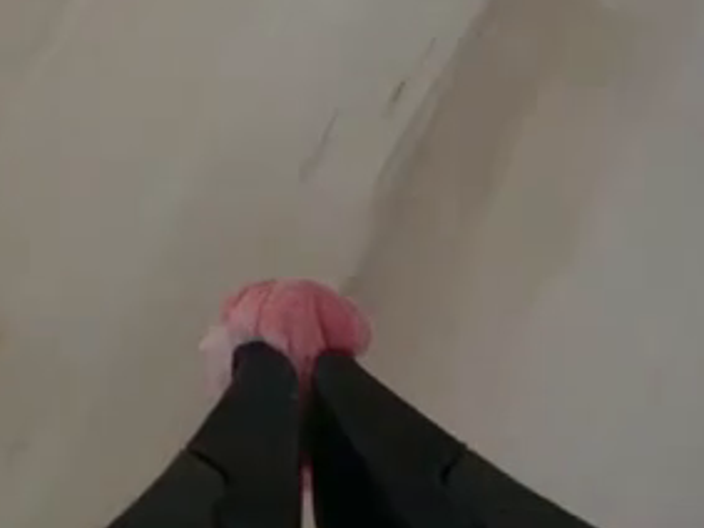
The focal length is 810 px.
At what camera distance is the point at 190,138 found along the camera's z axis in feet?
0.624

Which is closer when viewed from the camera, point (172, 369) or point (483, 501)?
point (483, 501)

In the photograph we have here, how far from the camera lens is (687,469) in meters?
0.207

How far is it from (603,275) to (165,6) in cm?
12.4

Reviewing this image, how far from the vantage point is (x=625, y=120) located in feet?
0.675

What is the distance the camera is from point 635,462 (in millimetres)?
205

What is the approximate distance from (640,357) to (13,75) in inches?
6.51

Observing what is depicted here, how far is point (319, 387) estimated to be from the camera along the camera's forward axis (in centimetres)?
9.3

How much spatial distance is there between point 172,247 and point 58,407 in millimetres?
47

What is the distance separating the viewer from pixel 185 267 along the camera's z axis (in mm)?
190

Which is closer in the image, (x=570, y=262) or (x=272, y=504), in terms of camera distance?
(x=272, y=504)

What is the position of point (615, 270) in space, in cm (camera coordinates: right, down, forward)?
(6.2, 0.1, 20.5)

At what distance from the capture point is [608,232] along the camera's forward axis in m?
0.205

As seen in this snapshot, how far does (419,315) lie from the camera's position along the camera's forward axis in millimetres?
198

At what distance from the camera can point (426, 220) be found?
7.80 inches

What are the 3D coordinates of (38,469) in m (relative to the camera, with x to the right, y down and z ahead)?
(-0.075, 0.049, 0.184)

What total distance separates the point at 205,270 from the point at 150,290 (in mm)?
14

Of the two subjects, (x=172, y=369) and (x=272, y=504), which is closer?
(x=272, y=504)

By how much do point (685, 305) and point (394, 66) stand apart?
0.090 metres

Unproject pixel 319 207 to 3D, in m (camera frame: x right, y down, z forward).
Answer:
(-0.008, -0.013, 0.195)

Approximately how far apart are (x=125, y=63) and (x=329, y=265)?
69 mm
